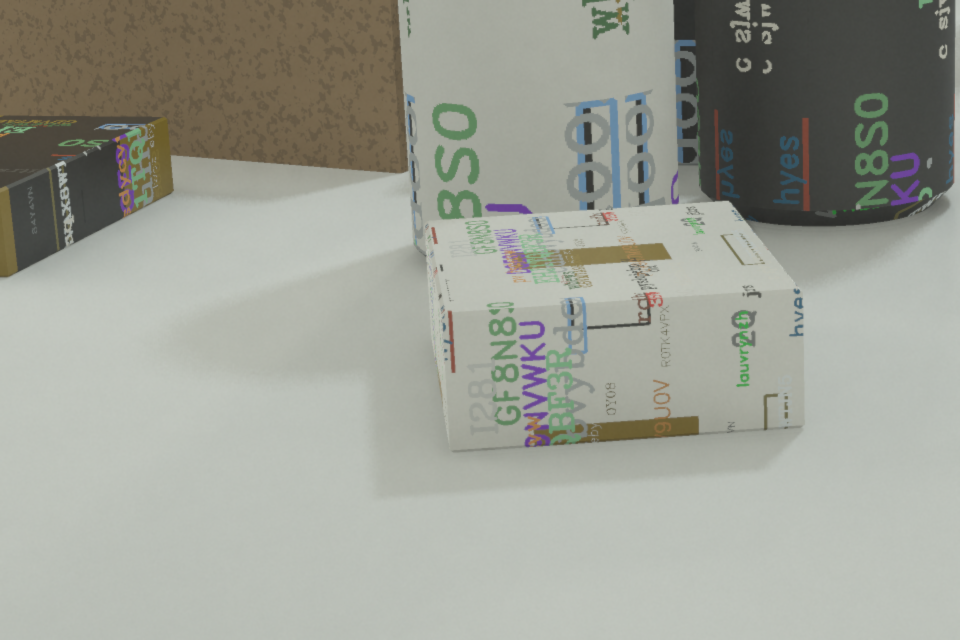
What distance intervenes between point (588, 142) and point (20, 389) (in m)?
0.160

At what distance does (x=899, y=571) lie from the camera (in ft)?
1.258

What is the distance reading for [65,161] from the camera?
64.6cm

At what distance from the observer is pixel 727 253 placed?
0.481 m

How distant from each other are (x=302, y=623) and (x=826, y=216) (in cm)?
28.8

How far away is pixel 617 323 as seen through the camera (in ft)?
1.475

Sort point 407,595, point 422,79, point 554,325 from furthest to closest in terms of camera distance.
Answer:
point 422,79 → point 554,325 → point 407,595

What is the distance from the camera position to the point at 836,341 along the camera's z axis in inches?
20.36

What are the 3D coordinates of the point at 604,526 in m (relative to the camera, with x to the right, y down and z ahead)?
(0.023, 0.038, 0.411)

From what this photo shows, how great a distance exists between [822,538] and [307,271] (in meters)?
0.240

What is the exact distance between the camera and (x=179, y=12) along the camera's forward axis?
75.7cm

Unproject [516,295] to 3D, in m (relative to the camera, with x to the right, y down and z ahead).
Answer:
(0.008, -0.005, 0.457)

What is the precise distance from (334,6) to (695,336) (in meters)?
0.304

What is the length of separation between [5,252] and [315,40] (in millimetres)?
156

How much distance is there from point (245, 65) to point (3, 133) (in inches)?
3.65

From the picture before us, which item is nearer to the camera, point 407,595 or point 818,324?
point 407,595

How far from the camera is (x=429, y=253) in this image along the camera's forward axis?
50.3cm

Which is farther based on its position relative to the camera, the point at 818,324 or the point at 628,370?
the point at 818,324

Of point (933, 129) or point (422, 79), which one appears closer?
point (422, 79)

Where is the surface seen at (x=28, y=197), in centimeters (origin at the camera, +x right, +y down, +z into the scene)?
(-12.8, -3.5, 62.6)

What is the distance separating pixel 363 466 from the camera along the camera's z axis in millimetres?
450

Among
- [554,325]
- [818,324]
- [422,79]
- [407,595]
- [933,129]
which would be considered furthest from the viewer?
[933,129]

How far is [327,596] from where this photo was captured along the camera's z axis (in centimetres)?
38.6
